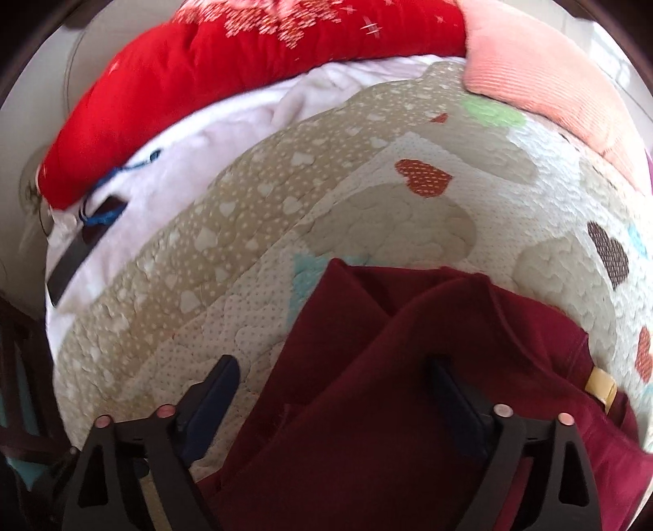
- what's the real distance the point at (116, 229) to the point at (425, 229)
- Roughly 308 mm.
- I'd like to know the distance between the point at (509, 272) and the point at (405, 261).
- Roughly 75 mm.
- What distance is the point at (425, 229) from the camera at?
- Roughly 154 mm.
